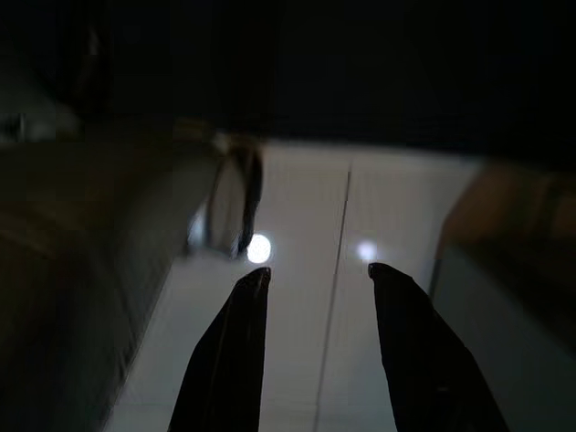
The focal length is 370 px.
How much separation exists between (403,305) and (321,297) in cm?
59.0

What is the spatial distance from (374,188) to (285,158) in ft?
0.513

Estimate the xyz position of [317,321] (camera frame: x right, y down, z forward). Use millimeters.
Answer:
(53, 193, 676)

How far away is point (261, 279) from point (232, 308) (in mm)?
15

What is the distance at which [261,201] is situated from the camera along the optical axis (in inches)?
24.23

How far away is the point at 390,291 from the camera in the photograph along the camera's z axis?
0.094m

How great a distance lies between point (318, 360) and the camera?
0.698 m

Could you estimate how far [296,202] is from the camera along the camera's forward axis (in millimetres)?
617

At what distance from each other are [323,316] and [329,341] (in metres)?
0.053

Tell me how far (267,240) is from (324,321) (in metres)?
0.186

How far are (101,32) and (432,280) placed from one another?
673mm

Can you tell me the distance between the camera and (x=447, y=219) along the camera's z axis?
63.4 centimetres

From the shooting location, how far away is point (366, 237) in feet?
2.077

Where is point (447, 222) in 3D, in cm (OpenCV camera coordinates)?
(27.6, 1.1, 63.5)

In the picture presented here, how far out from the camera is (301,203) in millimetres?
618

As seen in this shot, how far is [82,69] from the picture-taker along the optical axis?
557 millimetres

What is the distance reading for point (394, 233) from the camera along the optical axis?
631mm

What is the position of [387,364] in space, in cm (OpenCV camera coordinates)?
(2.5, 3.7, 9.1)
